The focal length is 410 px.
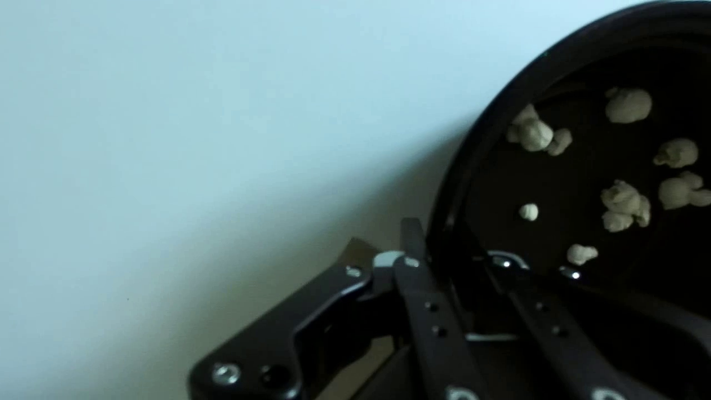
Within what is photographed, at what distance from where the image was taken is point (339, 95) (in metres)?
0.184

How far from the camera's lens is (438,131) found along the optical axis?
0.193 meters

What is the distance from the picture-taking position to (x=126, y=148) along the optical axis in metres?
0.186

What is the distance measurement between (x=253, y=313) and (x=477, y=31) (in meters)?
0.178

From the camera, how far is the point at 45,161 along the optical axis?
18.5cm

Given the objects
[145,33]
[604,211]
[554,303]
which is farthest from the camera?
[604,211]

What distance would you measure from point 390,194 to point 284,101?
6.7 centimetres

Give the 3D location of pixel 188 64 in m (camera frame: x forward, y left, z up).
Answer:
(0.176, 0.074, 0.059)

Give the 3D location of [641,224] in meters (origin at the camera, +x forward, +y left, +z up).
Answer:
(0.208, -0.144, -0.012)

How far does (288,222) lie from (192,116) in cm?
6.6

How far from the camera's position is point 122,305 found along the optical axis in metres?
0.211

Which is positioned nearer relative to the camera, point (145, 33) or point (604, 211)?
point (145, 33)

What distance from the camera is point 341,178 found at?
197 mm

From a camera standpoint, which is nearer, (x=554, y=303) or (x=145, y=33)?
(x=554, y=303)

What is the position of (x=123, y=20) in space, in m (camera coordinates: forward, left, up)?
(0.170, 0.098, 0.075)

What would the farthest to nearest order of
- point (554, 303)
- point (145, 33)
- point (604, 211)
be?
point (604, 211)
point (145, 33)
point (554, 303)

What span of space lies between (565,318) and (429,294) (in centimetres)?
3.2

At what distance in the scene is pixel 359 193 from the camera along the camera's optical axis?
20.0 cm

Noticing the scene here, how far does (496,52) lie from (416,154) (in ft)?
0.187

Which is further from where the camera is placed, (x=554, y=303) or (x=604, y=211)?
(x=604, y=211)

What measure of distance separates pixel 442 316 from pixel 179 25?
158 mm

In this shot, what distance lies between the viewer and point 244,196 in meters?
0.196

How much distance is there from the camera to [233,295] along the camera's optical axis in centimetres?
21.4
